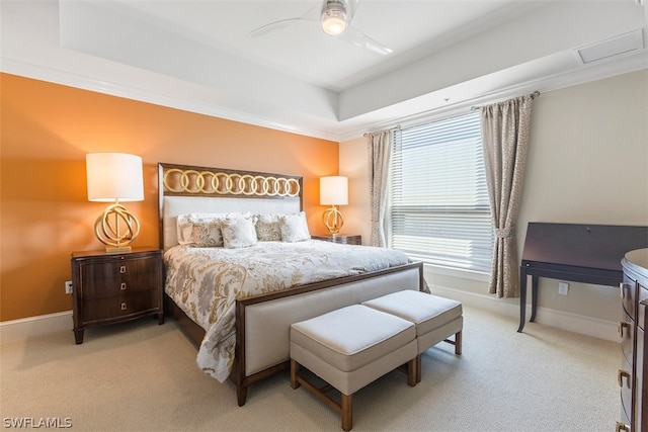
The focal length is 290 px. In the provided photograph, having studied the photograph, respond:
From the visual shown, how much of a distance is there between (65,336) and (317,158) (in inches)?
155

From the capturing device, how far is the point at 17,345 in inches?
102

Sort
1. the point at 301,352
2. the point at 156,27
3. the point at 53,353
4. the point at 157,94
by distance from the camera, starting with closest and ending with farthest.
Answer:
1. the point at 301,352
2. the point at 53,353
3. the point at 156,27
4. the point at 157,94

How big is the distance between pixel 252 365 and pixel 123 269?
1838 millimetres

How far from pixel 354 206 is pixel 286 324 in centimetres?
344

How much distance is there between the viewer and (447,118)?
395 cm

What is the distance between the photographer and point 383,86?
3.88m

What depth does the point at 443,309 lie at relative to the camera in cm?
223

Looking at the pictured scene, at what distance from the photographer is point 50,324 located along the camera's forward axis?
9.45 ft

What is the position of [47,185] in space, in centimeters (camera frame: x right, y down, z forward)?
(-271, -30, 288)

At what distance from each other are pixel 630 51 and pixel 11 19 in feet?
16.3

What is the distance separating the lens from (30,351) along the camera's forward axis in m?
2.48

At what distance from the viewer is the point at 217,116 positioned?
3.97 m

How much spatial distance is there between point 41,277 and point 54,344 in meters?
0.70

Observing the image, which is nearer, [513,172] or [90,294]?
[90,294]

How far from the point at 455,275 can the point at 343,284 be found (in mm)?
2211

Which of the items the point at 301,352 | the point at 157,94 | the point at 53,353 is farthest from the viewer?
the point at 157,94

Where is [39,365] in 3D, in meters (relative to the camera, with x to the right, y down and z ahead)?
(-2.18, 1.15, 2.26)

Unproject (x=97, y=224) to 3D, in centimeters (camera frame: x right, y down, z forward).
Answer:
(-233, 8, 303)

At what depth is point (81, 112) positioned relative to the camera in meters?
3.04

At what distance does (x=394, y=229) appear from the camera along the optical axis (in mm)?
4680

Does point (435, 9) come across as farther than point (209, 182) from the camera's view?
No
